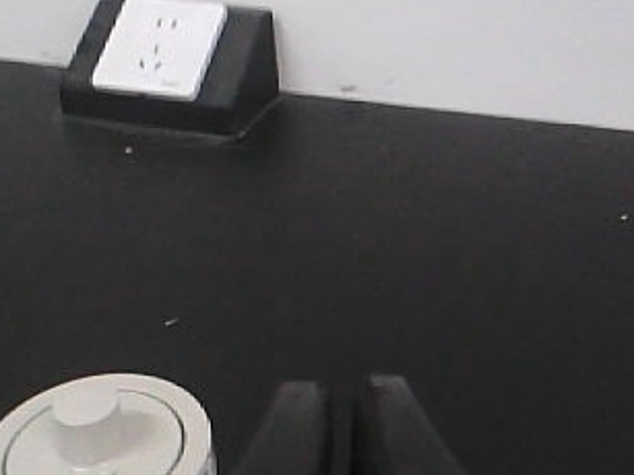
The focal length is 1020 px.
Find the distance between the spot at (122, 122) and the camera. Roughly 763mm.
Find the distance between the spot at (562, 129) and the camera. Roughly 730mm.
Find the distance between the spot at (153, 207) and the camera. Roughly 658mm.
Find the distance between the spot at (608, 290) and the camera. Roughly 561mm.
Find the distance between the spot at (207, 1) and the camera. Roughly 793mm.
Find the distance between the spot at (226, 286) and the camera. Roughly 579mm.
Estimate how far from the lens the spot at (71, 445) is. Roughly 339mm.
